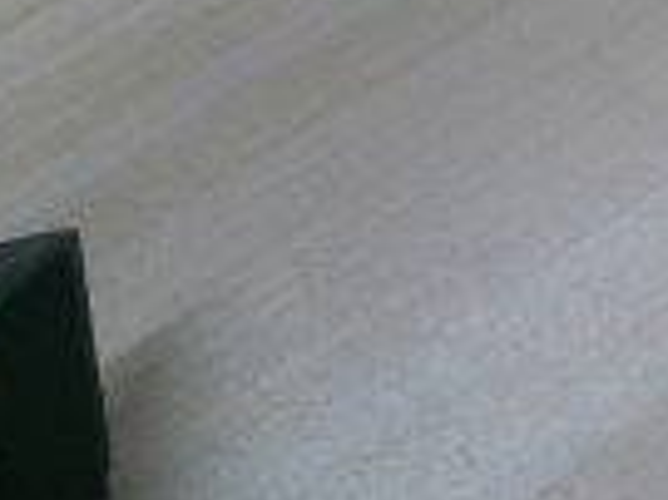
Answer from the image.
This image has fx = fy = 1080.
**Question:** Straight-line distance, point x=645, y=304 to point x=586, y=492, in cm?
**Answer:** My estimate is 2.6 cm.

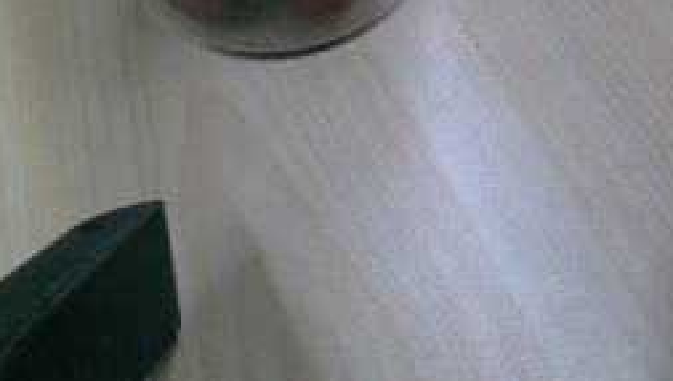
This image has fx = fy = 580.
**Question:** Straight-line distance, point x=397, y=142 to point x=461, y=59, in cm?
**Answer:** My estimate is 3.3 cm.

